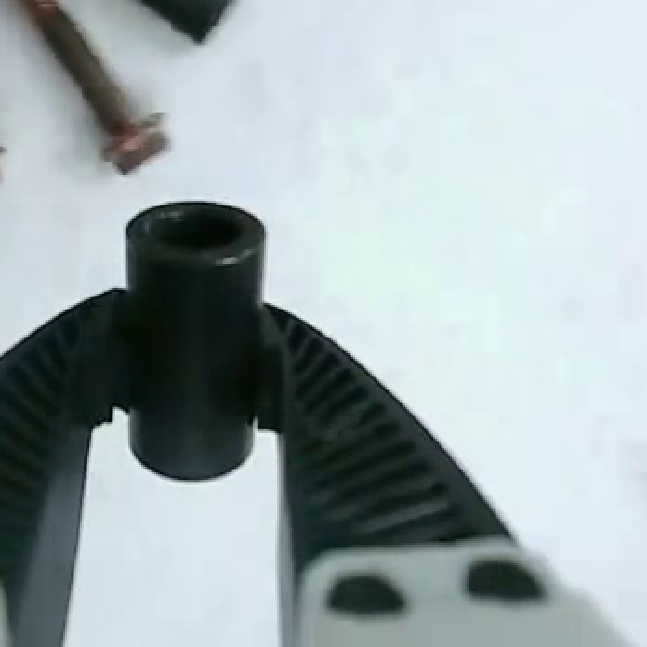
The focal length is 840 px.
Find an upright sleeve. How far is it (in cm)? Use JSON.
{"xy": [196, 270], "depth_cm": 12.2}
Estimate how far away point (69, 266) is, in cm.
22.7
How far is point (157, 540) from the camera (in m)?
0.233
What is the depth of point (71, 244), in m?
0.227
